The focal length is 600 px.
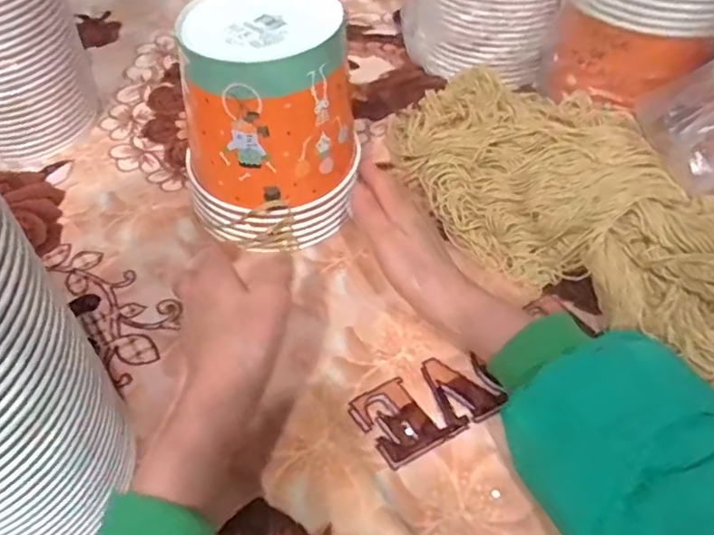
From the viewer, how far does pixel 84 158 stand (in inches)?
24.92

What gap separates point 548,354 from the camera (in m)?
0.450

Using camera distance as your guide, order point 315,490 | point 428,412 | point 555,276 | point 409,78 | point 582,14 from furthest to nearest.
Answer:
point 409,78, point 582,14, point 555,276, point 428,412, point 315,490

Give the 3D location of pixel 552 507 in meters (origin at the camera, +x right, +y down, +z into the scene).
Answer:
(0.116, 0.148, 0.386)

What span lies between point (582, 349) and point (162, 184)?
1.396 ft

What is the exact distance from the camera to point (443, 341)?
1.597ft

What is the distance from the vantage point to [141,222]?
56.7cm

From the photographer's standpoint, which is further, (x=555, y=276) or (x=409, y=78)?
(x=409, y=78)

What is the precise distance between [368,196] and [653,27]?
0.284 m

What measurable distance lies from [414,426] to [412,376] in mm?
41

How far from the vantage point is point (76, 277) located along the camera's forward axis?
52.0cm

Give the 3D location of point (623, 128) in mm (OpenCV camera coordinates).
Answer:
(226, -120, 562)

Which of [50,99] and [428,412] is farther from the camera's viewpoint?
[50,99]

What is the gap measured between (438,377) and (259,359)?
0.181 m

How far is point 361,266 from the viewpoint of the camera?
543 millimetres

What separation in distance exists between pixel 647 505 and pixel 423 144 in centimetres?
36.1

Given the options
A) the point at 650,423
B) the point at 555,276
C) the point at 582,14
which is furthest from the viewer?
the point at 582,14

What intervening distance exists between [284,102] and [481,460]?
0.961ft

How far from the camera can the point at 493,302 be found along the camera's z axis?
451 mm

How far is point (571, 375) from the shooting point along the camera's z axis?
0.393m

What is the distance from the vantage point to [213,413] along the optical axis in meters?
0.315

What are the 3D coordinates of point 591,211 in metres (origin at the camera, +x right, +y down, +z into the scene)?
(0.176, -0.042, 0.495)

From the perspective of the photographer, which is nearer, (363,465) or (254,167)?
(363,465)
